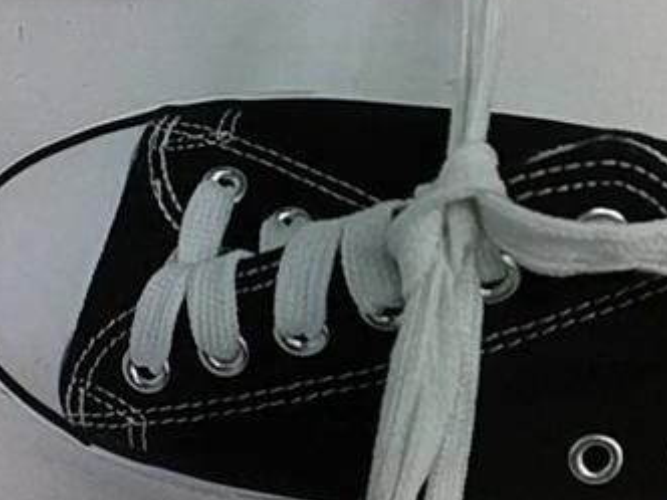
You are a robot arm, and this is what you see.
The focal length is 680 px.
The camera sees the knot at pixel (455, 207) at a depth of 8.8 centimetres.
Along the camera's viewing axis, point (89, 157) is 15.0 centimetres out.
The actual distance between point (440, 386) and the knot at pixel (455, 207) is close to 2.4 centimetres.
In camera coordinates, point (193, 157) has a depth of 14.3 centimetres.
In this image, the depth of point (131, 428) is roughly 13.0 centimetres.
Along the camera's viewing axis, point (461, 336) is 9.0 centimetres out.
